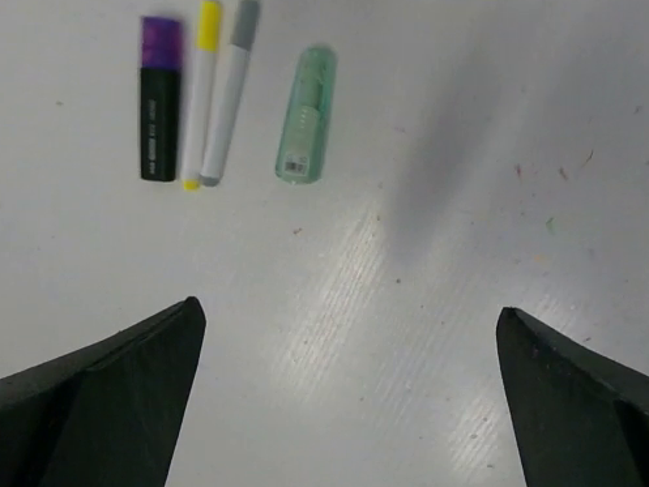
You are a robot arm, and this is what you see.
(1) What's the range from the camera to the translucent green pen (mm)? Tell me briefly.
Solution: Approximately 338 mm.
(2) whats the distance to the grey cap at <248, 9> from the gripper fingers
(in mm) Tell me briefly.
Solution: 261 mm in a straight line.
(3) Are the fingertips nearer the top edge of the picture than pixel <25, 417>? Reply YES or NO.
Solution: YES.
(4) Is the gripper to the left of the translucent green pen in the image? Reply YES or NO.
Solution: NO.
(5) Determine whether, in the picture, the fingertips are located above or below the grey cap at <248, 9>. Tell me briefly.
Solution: The fingertips appear below the grey cap at <248, 9> in the picture.
